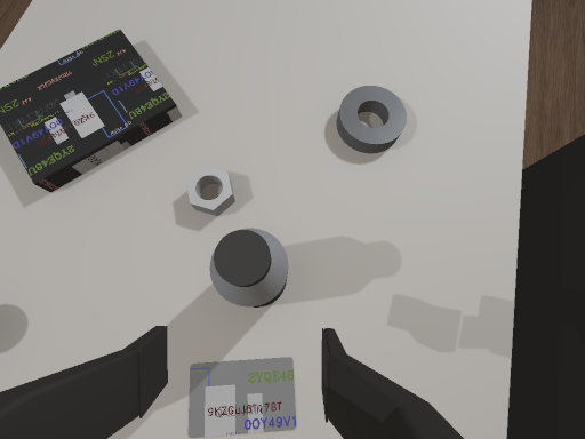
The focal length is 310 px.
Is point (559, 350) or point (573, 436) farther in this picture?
point (559, 350)

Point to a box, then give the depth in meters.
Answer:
(83, 110), 0.299 meters

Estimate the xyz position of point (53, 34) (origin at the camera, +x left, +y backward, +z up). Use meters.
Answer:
(0.268, -0.349, 0.206)

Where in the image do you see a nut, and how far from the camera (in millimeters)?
(205, 181), 295 millimeters

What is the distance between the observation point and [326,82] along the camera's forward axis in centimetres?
34.3

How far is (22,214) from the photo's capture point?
292mm

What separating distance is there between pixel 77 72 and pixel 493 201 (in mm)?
433

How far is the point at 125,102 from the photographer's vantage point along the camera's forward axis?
302 mm

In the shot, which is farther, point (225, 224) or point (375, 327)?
point (225, 224)

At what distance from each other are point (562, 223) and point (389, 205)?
520 millimetres

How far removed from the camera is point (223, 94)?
33.5cm

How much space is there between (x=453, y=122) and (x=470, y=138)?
0.97 inches

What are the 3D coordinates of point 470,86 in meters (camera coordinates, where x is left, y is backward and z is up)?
(-0.198, -0.348, 0.148)

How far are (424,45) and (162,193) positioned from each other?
0.335m

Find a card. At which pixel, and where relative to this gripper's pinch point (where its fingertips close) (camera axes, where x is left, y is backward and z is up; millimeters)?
(241, 397), offset (23, -133, -92)

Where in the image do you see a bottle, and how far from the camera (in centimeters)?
(248,266), 16.4 centimeters

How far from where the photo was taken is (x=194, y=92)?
1.098ft

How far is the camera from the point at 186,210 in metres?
0.298

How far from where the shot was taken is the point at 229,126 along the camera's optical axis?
32.5cm

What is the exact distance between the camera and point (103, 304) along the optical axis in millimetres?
272

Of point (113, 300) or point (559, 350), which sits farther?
point (559, 350)
